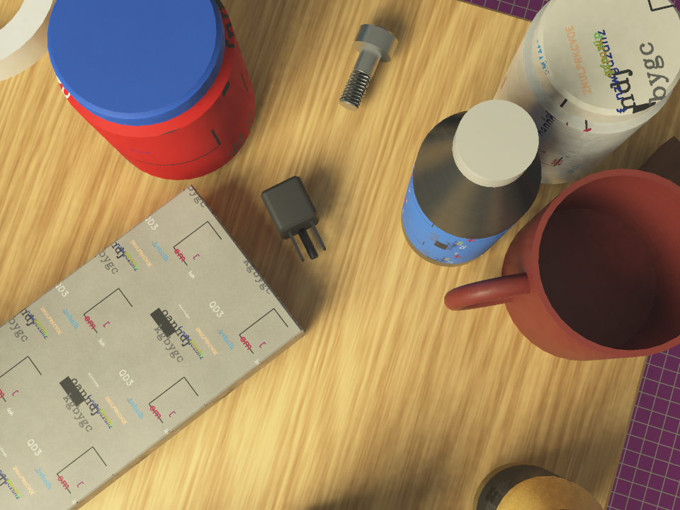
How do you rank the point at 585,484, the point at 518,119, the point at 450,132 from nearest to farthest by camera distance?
the point at 518,119 < the point at 450,132 < the point at 585,484

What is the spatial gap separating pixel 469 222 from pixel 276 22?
8.05 inches

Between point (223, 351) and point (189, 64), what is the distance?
0.143 meters

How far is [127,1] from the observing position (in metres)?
0.400

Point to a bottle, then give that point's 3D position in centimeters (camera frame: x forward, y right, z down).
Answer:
[471, 183], at (35.4, 5.0, -2.8)

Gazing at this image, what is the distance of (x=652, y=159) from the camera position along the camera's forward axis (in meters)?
0.481

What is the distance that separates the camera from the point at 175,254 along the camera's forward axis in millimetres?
463

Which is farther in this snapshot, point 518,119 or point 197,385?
point 197,385

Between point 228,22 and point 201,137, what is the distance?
5.6 centimetres

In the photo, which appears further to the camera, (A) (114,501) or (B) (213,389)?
(A) (114,501)

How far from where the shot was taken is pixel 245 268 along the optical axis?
462 millimetres

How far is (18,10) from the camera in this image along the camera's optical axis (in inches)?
20.56

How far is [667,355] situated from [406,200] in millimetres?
915

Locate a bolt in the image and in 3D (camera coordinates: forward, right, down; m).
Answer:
(367, 61), at (0.497, 0.015, -0.104)

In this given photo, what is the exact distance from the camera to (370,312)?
0.497 meters

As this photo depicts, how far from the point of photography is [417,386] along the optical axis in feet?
1.611

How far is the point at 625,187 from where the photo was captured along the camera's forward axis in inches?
17.31

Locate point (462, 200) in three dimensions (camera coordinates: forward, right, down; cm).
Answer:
(36.6, 4.8, -2.2)

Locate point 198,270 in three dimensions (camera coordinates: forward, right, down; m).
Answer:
(0.462, -0.071, 0.008)
